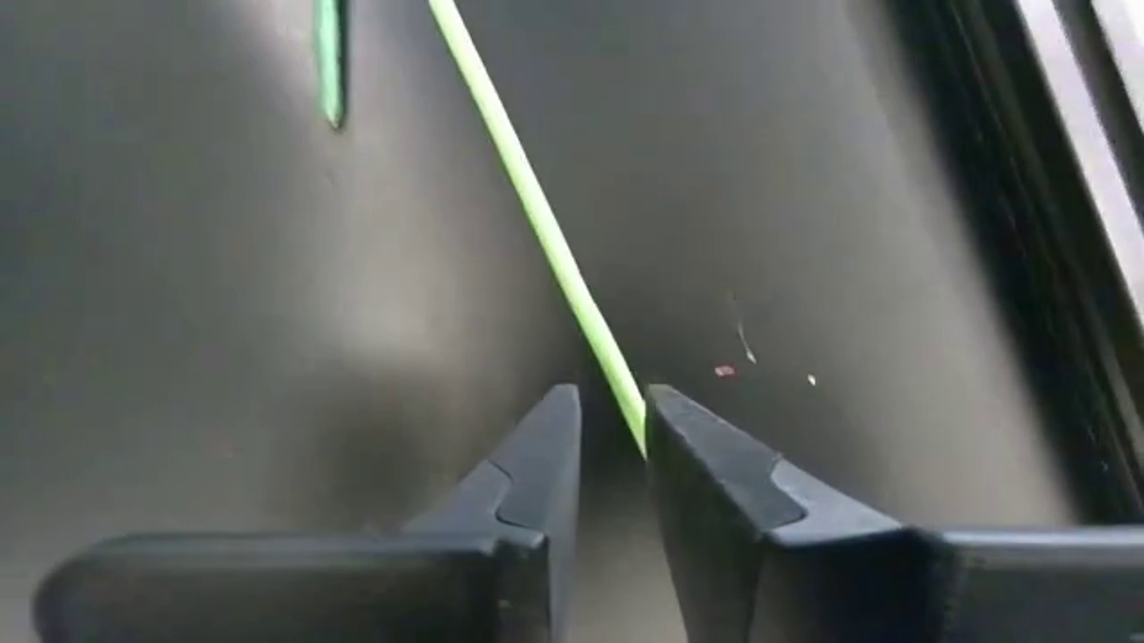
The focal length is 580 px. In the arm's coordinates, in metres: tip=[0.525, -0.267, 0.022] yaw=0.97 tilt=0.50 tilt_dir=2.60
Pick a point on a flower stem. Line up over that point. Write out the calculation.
Flower stem: pixel (542, 229)
Where the gripper would land: (623, 413)
Gap right in the image: about -0.017 m
Gap up in the image: about 0.037 m
Image right, in the arm's axes = (cos(yaw), sin(yaw)) = (cos(0.97), sin(0.97)) = (0.565, 0.825)
Image up, in the arm's axes = (-sin(yaw), cos(yaw)) = (-0.825, 0.565)
Move = gap right * image right + gap up * image up = -0.017 * (0.565, 0.825) + 0.037 * (-0.825, 0.565) = (-0.040, 0.007) m
Target = tip + move = (0.525, -0.267) + (-0.040, 0.007) = (0.485, -0.260) m
Length of the move = sqrt((-0.040)^2 + 0.007^2) = 0.041 m
Lined up already (within 0.02 m)? 0.041 >= 0.02, so no
